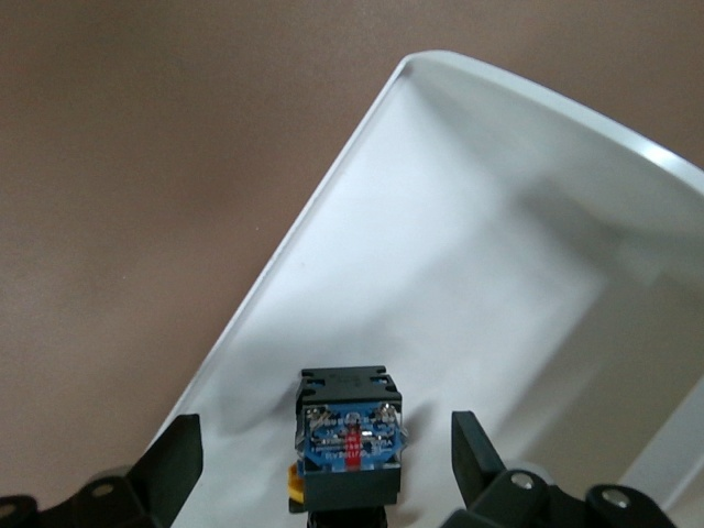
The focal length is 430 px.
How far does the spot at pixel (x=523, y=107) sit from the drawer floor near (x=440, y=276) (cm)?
7.1 centimeters

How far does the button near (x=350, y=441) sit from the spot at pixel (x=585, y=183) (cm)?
11.7 centimeters

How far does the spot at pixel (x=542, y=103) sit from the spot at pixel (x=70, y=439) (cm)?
36.0 centimeters

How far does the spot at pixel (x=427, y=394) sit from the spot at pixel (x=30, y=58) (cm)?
30.0 centimeters

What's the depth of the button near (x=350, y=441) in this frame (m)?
0.142 meters

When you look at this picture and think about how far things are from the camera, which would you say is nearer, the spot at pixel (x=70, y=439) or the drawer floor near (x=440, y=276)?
the drawer floor near (x=440, y=276)

